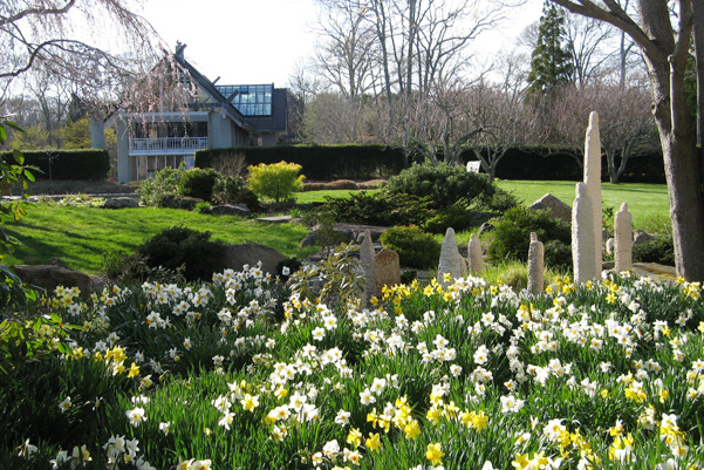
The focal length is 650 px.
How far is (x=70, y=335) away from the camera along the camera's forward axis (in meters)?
4.39

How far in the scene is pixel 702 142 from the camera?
619cm

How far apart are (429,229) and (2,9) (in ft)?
27.9

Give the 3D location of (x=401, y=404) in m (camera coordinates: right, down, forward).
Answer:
(0.20, 0.69, 2.65)

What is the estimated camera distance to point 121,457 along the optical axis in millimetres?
2502

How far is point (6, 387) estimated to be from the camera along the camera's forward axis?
3223mm

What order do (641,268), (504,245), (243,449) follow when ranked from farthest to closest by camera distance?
(504,245) > (641,268) > (243,449)

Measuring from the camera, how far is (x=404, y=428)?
2.55m

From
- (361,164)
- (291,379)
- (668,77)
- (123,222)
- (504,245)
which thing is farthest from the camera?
(361,164)

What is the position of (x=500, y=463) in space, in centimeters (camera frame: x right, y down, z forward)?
(55, 85, 242)

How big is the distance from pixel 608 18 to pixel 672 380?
4.09 m

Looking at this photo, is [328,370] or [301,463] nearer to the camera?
[301,463]

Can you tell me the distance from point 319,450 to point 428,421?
503mm

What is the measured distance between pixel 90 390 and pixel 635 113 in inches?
1167

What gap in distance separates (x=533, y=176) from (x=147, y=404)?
30751 millimetres

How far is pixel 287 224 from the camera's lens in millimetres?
14162

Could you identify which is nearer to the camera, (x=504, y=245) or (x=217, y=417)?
(x=217, y=417)

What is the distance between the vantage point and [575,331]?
13.0ft

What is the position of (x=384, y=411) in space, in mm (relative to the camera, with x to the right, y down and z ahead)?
(142, 767, 2824)

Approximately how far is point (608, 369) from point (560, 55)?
39010 millimetres

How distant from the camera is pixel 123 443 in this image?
2.47 meters

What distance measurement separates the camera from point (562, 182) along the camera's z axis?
29128mm
